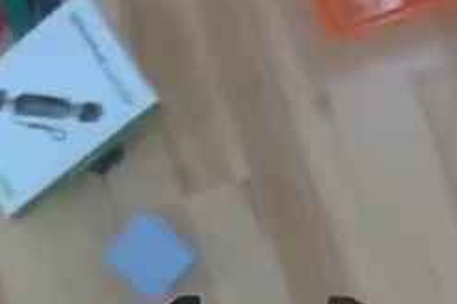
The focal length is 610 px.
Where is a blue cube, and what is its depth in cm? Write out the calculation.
Pixel: (151, 256)
Edges: (123, 230), (176, 279)
Size in the image = √((176 - 123)² + (279 - 230)²) = 72 px
Actual size ≈ 4.3 cm
Depth = focal length · actual size / size in the image = 610 · 4.3 / 72 = 36.4 cm
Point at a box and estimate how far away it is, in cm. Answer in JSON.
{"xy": [60, 99], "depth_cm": 34.9}
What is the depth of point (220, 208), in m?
0.379
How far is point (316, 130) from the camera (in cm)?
36.9
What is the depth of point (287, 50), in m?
0.368
